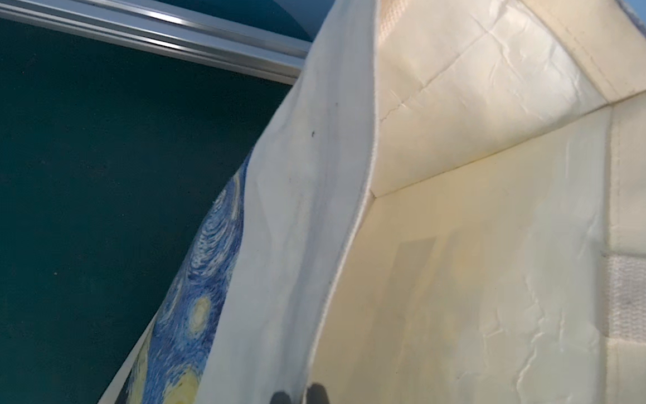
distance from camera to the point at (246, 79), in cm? 40 cm.
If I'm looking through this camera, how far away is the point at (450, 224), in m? 0.29 m.
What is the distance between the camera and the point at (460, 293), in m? 0.27 m.
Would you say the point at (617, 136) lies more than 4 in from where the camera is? Yep.
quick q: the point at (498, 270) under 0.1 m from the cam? Nope.
